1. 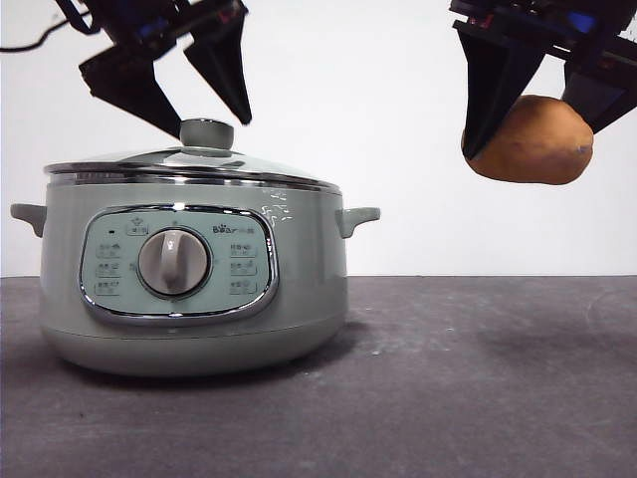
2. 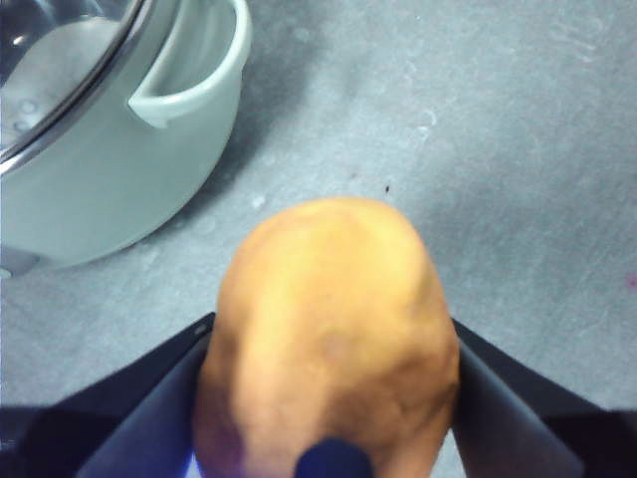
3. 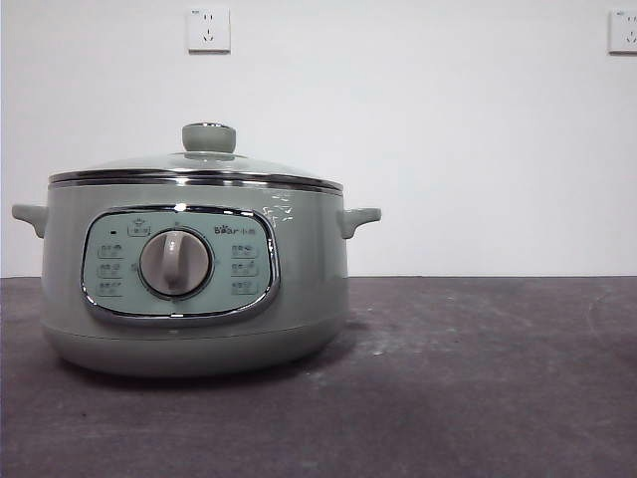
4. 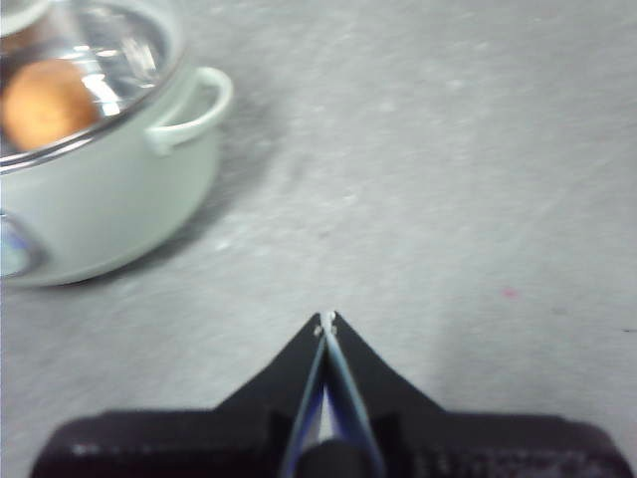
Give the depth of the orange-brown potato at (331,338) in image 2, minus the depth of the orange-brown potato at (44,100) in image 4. -25.0 centimetres
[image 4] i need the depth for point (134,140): Roughly 28.5 centimetres
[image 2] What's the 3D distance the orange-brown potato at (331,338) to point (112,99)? Roughly 15.1 centimetres
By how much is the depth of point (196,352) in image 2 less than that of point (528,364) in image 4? 20.9 centimetres
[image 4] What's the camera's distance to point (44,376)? Roughly 31.7 centimetres
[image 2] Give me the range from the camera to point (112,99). Roughly 18.1 centimetres
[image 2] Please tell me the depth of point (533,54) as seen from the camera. Roughly 30.8 centimetres
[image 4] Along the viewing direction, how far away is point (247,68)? Roughly 52.6 centimetres
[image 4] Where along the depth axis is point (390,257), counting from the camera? Roughly 37.6 centimetres
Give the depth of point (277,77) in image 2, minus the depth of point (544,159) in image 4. -12.2 centimetres
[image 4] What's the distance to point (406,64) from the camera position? Roughly 53.2 centimetres
